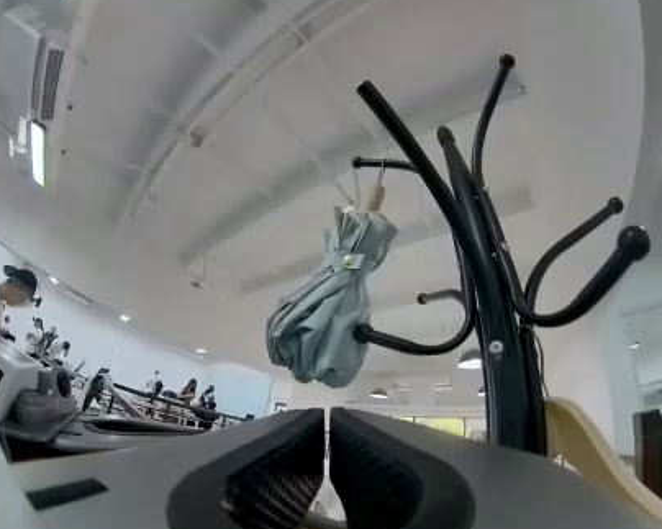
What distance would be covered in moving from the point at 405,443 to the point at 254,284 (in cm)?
509.8

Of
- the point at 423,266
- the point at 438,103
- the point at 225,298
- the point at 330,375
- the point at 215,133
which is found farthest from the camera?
the point at 225,298

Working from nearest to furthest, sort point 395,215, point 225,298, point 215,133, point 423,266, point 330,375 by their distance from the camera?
1. point 330,375
2. point 215,133
3. point 395,215
4. point 423,266
5. point 225,298

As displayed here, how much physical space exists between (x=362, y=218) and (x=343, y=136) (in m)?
2.411

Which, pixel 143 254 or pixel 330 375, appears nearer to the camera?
pixel 330 375

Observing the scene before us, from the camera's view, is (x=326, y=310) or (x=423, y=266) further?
(x=423, y=266)

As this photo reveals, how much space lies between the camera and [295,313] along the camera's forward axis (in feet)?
0.735

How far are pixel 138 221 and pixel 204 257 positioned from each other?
1.273 metres

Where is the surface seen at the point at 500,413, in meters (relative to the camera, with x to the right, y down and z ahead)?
(0.130, 0.110, 0.146)

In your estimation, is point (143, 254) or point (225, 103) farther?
point (143, 254)

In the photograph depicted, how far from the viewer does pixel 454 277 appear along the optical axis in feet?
12.637

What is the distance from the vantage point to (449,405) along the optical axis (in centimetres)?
556.0

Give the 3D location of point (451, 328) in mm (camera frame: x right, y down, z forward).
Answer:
(2600, 1338, 4917)

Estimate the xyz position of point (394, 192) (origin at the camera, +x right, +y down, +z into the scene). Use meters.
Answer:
(0.743, -0.860, 2.865)

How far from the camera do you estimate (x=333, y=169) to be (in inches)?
104.54

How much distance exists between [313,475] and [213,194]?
3.532 meters

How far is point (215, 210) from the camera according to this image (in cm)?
336.2

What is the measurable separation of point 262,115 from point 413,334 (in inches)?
202.15

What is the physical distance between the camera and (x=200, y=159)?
2.579 metres

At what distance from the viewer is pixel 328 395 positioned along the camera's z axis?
5.538m

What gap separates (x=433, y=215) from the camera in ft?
10.014

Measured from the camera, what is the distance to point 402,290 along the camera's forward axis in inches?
174.02

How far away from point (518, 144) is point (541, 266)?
2784 millimetres
